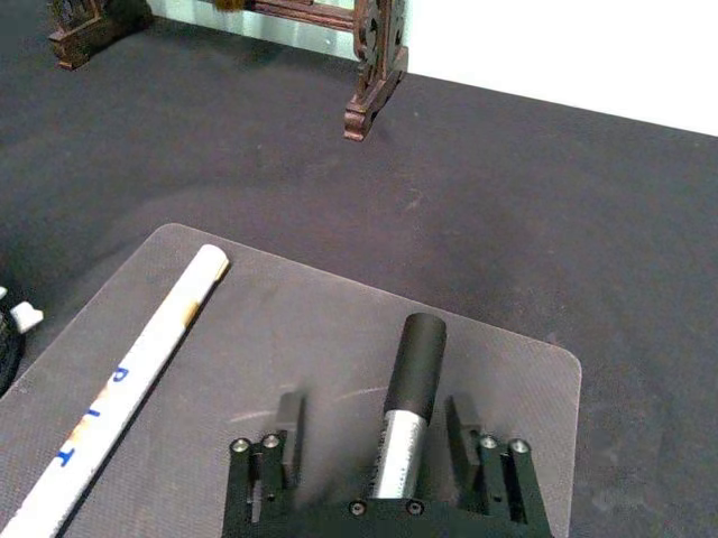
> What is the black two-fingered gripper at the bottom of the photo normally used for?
It is used for grasping and holding objects.
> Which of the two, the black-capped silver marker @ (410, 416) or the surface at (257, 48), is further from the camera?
The surface at (257, 48), I'd say.
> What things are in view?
A black gripper, a silver cylinder with a black cap, a white stick with blue letters, a gray mat, and part of a carved wooden stand.
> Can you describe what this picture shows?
A black gripper is positioned around a silver cylinder with a black cap on a gray mat, with a white stick lying to the left and a carved wooden stand in the background on a dark surface.
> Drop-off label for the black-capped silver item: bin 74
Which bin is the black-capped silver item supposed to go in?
Bin 74
